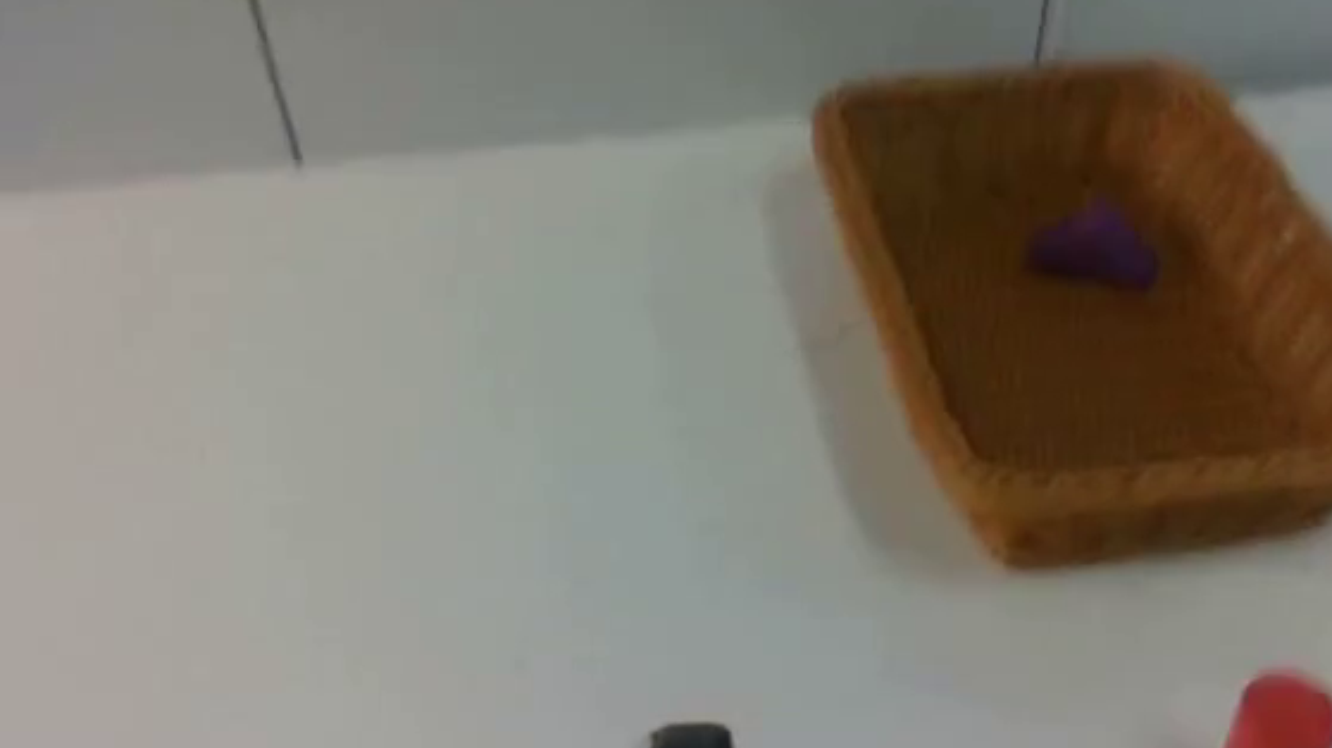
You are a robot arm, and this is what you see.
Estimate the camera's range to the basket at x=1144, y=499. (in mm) 518 mm
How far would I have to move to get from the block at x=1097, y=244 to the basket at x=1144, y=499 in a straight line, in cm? 20.4 cm
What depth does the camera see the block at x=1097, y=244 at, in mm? 689 mm
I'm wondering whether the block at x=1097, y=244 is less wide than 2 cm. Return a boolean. False
